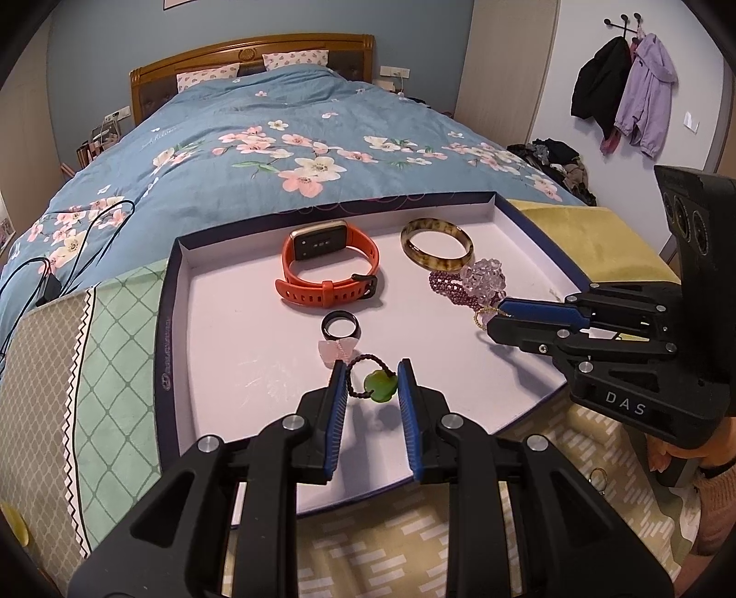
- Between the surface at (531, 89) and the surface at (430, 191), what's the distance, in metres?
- Approximately 1.828 metres.
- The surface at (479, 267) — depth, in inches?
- Approximately 7.5 inches.
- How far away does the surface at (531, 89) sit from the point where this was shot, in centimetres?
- Approximately 132.5 centimetres.
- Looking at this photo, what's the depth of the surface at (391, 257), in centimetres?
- Approximately 21.8 centimetres.
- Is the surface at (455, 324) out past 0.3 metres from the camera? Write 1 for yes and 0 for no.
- 0
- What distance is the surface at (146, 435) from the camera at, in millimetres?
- Approximately 106 millimetres.
